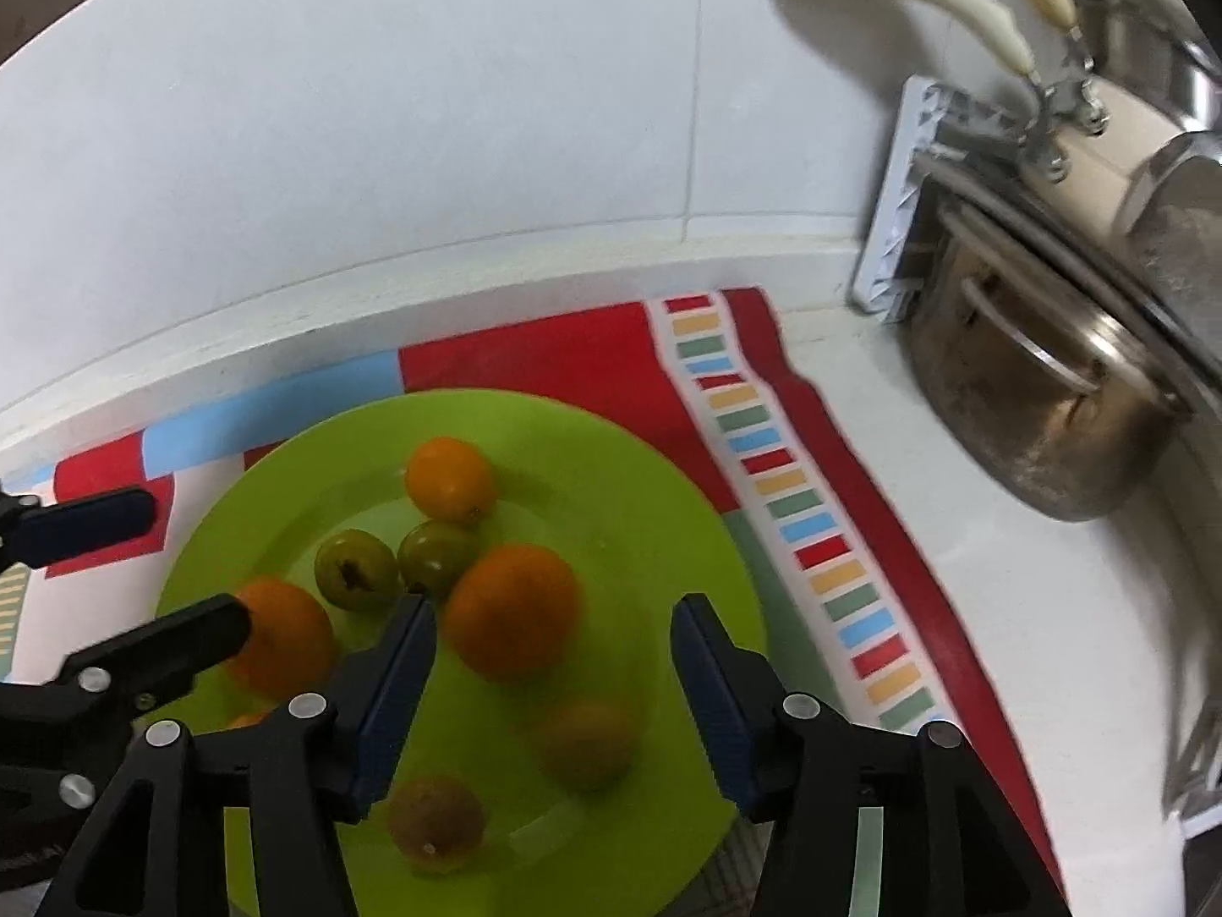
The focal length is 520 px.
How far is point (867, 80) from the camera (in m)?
0.193
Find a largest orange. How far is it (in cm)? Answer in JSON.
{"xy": [510, 617], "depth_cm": 14.0}
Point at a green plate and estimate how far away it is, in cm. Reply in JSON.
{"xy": [567, 873], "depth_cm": 11.0}
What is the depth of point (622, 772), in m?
0.131
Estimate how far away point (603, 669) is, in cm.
15.7
